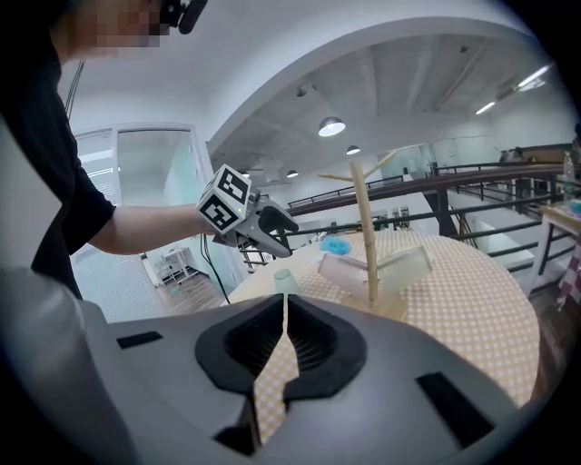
the camera and the mug tree at (365, 237) more than 0.56 feet apart? Return a boolean. True
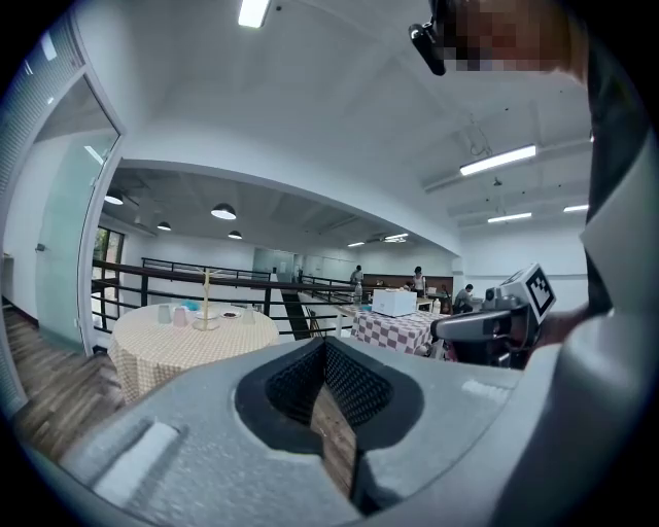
the camera and the table at (189, 345) more than 0.77 feet apart? Return a boolean. True
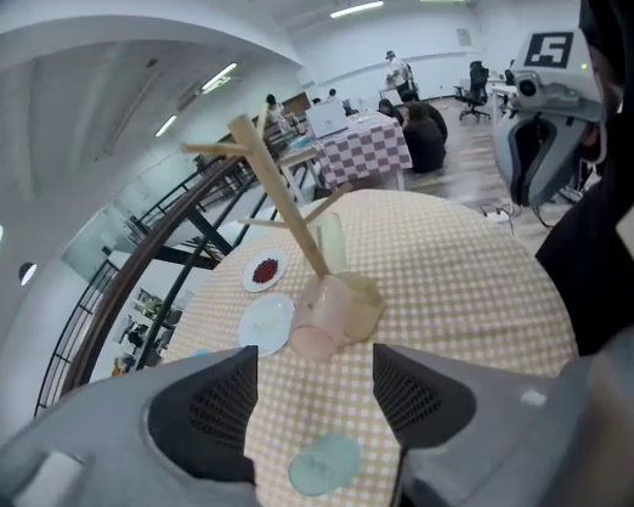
the camera and the mug tree at (288, 223) more than 0.9 feet apart? Return a boolean. False
